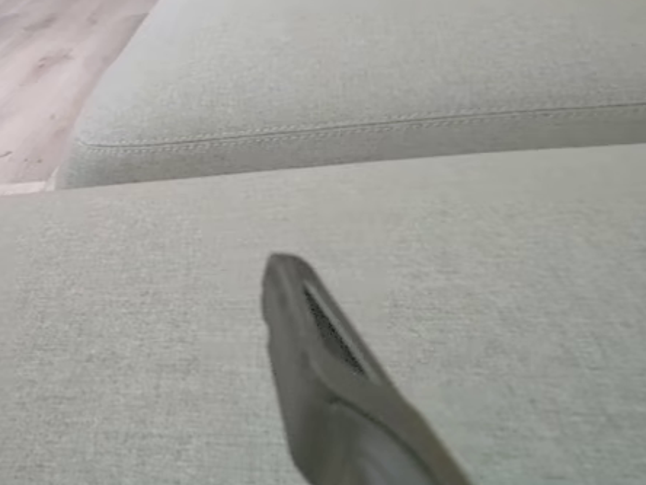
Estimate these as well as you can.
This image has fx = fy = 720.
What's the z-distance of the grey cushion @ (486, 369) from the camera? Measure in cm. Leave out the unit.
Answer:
25.0
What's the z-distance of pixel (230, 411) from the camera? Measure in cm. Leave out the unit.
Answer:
23.2
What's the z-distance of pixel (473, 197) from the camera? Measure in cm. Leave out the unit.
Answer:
35.9
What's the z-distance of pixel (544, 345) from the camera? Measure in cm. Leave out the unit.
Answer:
26.0
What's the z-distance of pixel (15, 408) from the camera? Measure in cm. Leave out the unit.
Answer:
23.2
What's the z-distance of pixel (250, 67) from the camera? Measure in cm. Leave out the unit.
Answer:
60.8
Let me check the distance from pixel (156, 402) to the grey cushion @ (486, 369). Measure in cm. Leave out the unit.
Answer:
10.5
